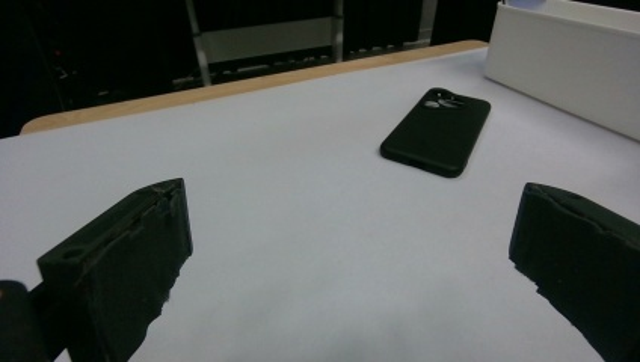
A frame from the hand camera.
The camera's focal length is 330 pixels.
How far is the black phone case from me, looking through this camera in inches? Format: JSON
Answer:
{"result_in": 13.0}
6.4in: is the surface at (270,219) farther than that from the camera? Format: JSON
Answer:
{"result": true}
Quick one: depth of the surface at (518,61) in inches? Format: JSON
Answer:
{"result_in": 16.1}
